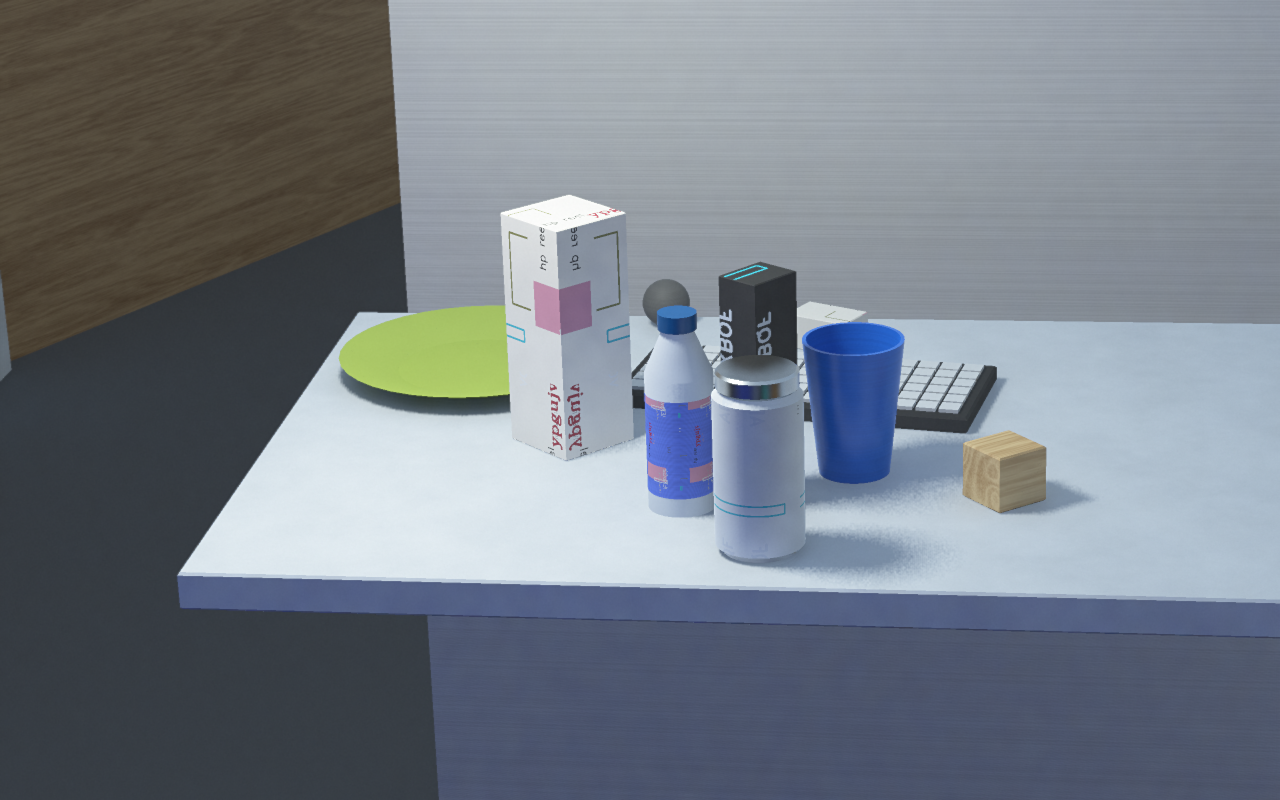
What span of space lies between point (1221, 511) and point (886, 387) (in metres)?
0.270

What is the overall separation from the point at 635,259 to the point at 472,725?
0.557 meters

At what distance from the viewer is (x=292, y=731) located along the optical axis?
3.981m

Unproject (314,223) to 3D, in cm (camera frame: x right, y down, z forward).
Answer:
(-66.0, -35.8, 606.9)

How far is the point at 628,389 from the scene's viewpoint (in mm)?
2420

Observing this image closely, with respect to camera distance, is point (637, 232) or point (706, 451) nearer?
point (706, 451)

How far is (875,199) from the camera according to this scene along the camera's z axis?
292.3cm

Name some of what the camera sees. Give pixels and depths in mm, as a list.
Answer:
- bottle (679, 418): 2251 mm
- ball (664, 297): 2675 mm

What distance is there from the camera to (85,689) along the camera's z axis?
4123 mm

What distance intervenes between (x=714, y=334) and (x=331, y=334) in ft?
9.514

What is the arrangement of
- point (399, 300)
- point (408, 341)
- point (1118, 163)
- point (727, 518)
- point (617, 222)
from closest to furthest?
1. point (727, 518)
2. point (617, 222)
3. point (408, 341)
4. point (1118, 163)
5. point (399, 300)

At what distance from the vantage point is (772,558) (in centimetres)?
218.7

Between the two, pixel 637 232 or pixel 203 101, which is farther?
pixel 203 101

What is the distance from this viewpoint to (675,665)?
312.9 cm

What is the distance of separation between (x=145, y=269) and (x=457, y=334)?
310.6cm

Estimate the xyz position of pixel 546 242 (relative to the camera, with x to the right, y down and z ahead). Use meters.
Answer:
(-0.073, -0.123, 2.343)

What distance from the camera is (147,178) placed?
5.639 metres

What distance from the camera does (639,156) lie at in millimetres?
2940
